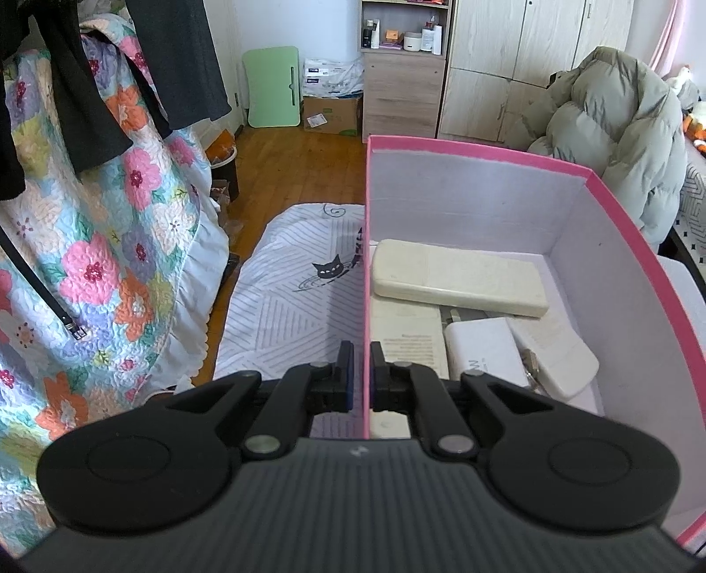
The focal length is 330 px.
the green board at (274, 86) depth estimate: 194.5 cm
the puffy jacket at (618, 132) depth value: 63.4 cm
point-to-point distance the puffy jacket at (618, 132)–the green board at (274, 86): 204.8 cm
range to the flat white box at (411, 335): 22.3 cm
the floral quilt at (110, 247) minus the bed sheet at (291, 308) depth: 32.3 cm
depth reading for the pink box at (627, 229): 18.7 cm
the spot at (241, 290) depth: 26.3 cm
the cream power bank at (459, 277) depth estimate: 23.5 cm
